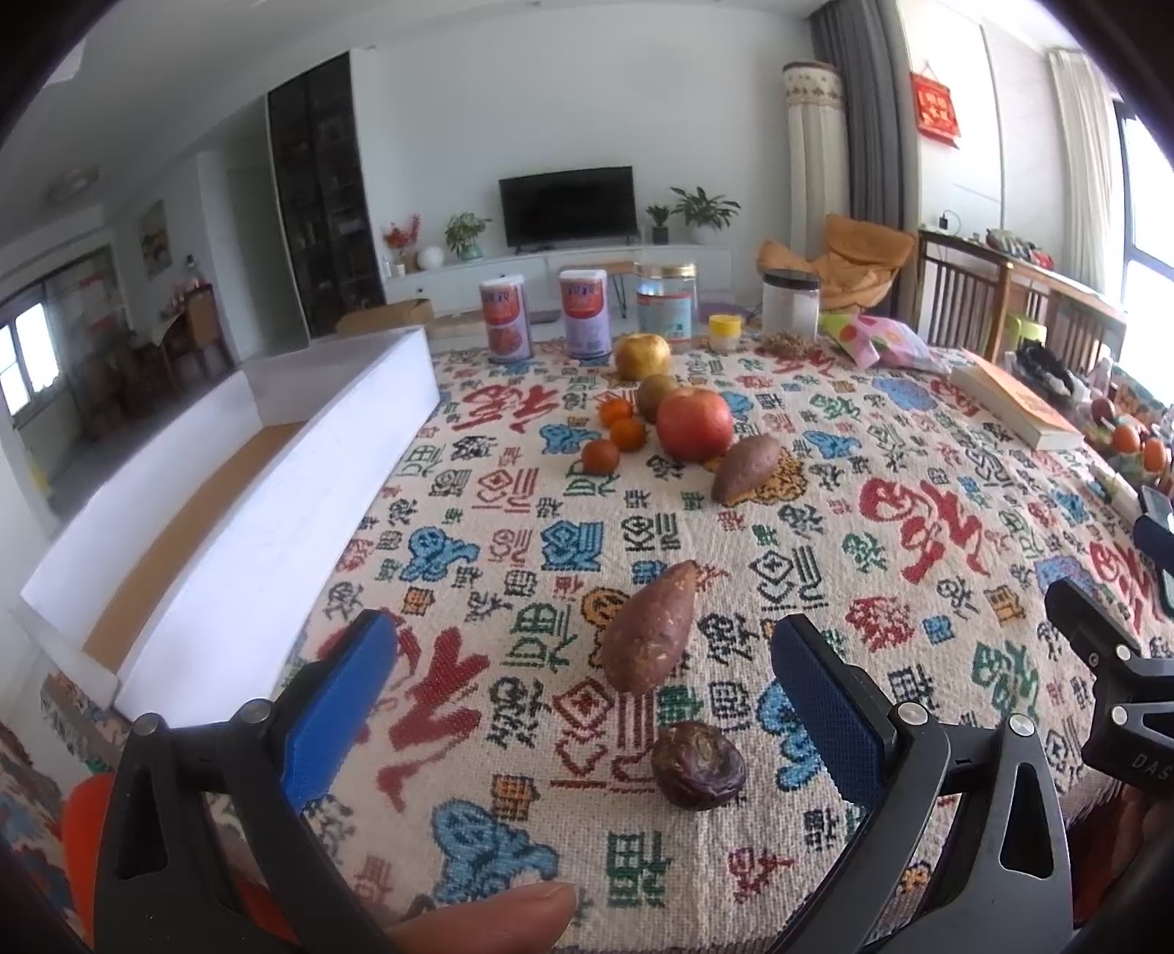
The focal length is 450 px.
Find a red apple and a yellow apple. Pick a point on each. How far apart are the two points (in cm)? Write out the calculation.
Red apple: at (694, 425), depth ≈ 35.5 cm
Yellow apple: at (643, 357), depth ≈ 50.4 cm
Difference across the image ≈ 10.1 cm
Depth difference = 50.4 − 35.5 = 14.9 cm
Distance = √(difference across the image² + depth difference²) = √(10.1² + 14.9²) = 18.0 cm
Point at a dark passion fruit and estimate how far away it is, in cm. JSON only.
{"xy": [698, 764], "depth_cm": 15.9}
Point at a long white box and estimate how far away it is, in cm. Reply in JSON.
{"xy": [243, 514], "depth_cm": 21.4}
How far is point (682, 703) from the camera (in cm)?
20.8
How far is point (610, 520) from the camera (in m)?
0.33
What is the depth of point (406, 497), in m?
0.38
